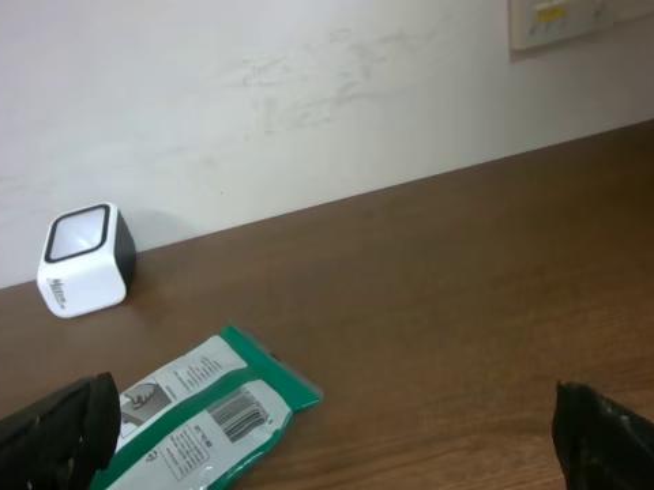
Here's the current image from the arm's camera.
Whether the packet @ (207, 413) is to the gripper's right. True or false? false
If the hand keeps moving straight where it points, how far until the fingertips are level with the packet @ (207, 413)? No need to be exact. Estimated 6 inches.
